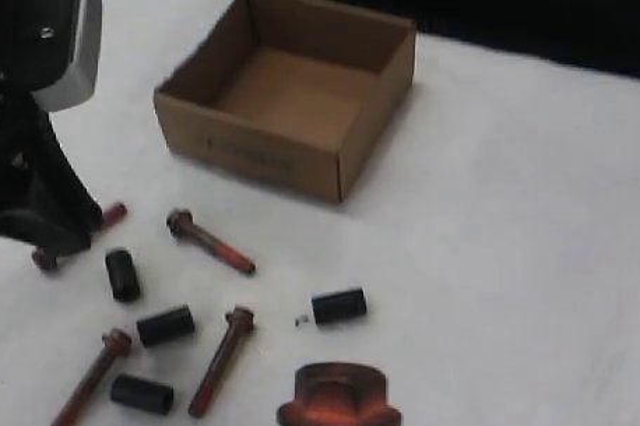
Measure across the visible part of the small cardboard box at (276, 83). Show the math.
Physical size: about 16.5 cm
Opposite edges: (188, 58), (390, 117)
Size in the image = sqrt((390 - 188)^2 + (117 - 58)^2) = 210 px
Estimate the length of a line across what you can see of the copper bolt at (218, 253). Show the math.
Physical size: about 7.1 cm
Opposite edges: (170, 215), (245, 274)
Size in the image = sqrt((245 - 170)^2 + (274 - 215)^2) = 95 px
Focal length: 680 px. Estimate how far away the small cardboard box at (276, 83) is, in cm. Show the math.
Distance from the camera = focal length * physical size / size in the image = 680 * 16.5 / 210 = 53.4 cm
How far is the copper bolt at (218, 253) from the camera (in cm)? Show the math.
Distance from the camera = focal length * physical size / size in the image = 680 * 7.1 / 95 = 50.8 cm
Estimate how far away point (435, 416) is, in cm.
41.0
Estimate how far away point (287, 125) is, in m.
0.551
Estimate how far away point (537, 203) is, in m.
0.497
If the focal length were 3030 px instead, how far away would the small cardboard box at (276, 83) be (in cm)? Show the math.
Distance from the camera = focal length * physical size / size in the image = 3030 * 16.5 / 210 = 238.1 cm
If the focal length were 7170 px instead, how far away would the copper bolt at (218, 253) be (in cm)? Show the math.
Distance from the camera = focal length * physical size / size in the image = 7170 * 7.1 / 95 = 535.9 cm
